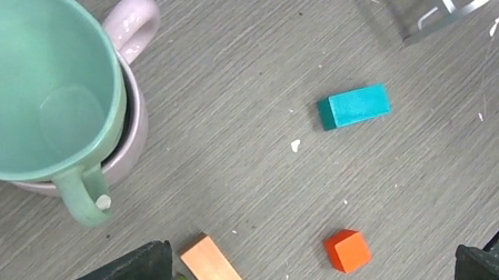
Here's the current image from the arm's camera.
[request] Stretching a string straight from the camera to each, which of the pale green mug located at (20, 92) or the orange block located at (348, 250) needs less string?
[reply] The pale green mug
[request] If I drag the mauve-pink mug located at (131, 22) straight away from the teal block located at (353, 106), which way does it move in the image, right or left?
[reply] Left
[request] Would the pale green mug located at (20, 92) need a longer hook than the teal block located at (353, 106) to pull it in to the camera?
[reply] No
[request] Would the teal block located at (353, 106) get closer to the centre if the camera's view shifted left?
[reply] No
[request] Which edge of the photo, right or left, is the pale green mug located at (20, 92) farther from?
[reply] Right
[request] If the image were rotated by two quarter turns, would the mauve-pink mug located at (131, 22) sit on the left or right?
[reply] Right
